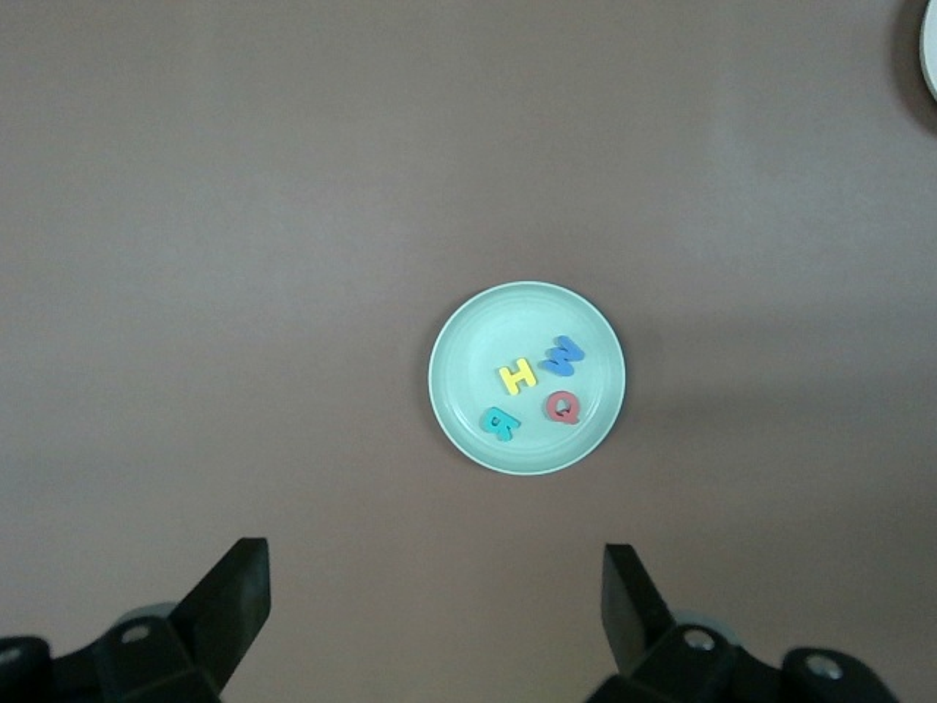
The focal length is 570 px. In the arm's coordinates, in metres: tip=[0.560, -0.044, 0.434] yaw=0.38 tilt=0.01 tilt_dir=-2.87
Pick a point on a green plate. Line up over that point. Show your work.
Green plate: pixel (521, 432)
Spot straight below the gripper: (468, 381)
Gap right in the picture ≈ 0.055 m
Gap up in the picture ≈ -0.056 m
Picture right, in the arm's axes = (cos(yaw), sin(yaw)) = (cos(0.38), sin(0.38)) = (0.929, 0.371)
Picture up, in the arm's axes = (-sin(yaw), cos(yaw)) = (-0.371, 0.929)
Move = gap right · picture right + gap up · picture up = 0.055 · (0.929, 0.371) + (-0.056) · (-0.371, 0.929) = (0.072, -0.032) m
Goal = tip + move = (0.560, -0.044) + (0.072, -0.032) = (0.632, -0.076) m
Distance to move = √(0.072² + (-0.032)²) = 0.079 m
Lined up before the move (within 0.02 m)? 0.079 ≥ 0.02, so no
